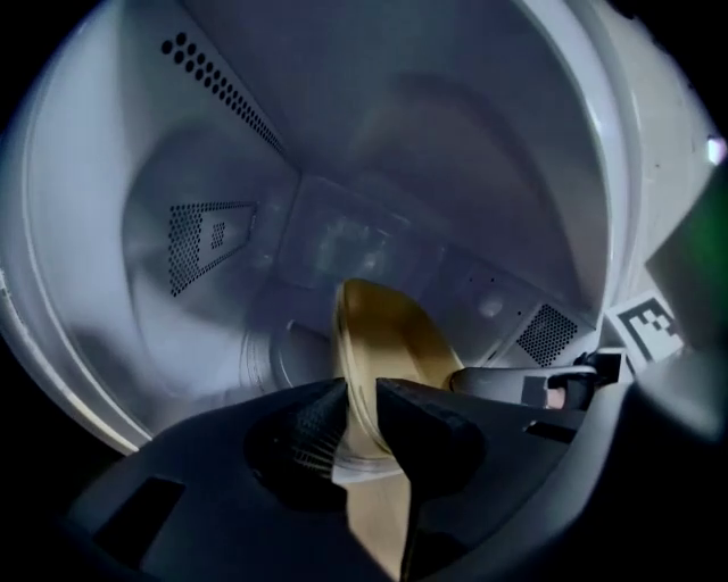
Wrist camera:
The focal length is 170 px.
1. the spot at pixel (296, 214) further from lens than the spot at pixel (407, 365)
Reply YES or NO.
YES.
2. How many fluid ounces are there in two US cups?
16 fluid ounces
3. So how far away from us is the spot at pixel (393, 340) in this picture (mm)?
191
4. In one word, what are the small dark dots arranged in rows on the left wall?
Holes
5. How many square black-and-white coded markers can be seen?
There is one square coded marker.
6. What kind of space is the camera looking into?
It is looking into a pale, box-like chamber that resembles the inside of an appliance.
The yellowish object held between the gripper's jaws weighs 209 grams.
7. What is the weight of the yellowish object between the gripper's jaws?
209 grams
